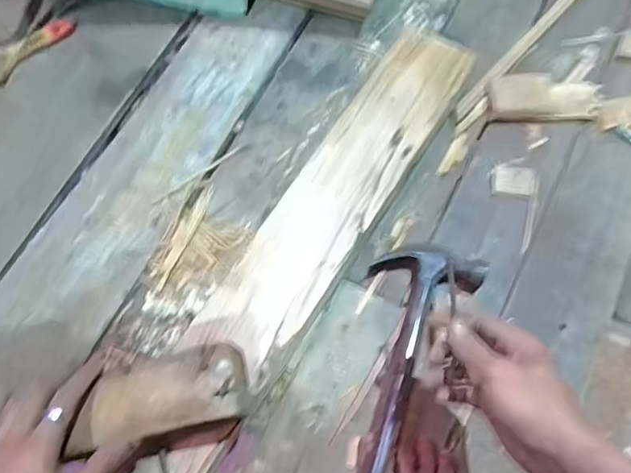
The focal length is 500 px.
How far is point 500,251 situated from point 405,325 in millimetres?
150

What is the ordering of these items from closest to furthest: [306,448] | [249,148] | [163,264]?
[306,448], [163,264], [249,148]

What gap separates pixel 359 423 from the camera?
519 mm

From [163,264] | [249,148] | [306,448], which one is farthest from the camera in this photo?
[249,148]

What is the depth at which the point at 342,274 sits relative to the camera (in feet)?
1.932

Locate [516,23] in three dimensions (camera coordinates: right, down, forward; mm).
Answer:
(268, -281, 701)

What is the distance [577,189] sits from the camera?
0.617 m

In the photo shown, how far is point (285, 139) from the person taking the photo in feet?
2.137

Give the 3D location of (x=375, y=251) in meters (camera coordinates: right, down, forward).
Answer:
(0.072, 0.019, 0.598)

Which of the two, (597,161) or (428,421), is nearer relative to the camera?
(428,421)

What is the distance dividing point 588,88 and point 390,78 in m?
0.264

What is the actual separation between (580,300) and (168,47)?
24.65 inches

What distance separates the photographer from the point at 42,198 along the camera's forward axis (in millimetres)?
634

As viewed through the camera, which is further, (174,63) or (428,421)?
(174,63)

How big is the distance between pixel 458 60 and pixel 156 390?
19.89 inches

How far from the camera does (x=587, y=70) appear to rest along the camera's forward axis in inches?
26.62

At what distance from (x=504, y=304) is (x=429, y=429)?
167 mm

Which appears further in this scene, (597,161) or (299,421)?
(597,161)

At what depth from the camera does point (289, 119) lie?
2.167ft

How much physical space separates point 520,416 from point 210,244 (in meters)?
0.383

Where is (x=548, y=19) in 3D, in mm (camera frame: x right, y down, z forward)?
(310, -286, 703)

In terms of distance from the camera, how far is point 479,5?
0.715 m

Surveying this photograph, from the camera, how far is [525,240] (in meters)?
0.597
